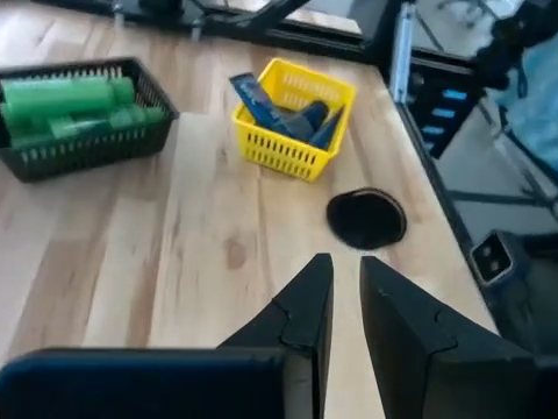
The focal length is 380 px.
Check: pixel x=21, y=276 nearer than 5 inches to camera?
no
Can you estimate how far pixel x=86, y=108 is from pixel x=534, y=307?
It comes to 17.6 inches.
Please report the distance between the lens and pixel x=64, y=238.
Somewhere near 12.9 inches.
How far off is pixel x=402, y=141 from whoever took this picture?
Depth: 20.6 inches.
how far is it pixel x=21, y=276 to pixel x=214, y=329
5.9 inches
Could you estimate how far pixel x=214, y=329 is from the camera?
It's roughly 11.8 inches from the lens.
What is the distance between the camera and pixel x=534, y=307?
13.0 inches or so.
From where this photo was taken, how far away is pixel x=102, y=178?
Close to 14.8 inches.
